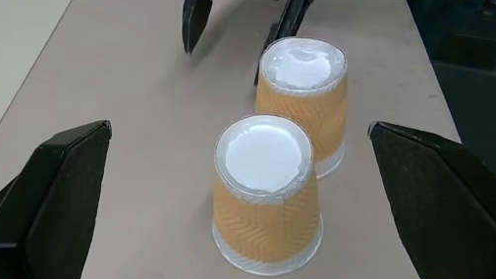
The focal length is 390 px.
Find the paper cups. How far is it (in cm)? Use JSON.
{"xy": [268, 198], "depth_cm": 18.7}
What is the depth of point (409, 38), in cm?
35.5
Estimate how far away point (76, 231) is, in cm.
7.7
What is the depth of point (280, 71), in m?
0.24
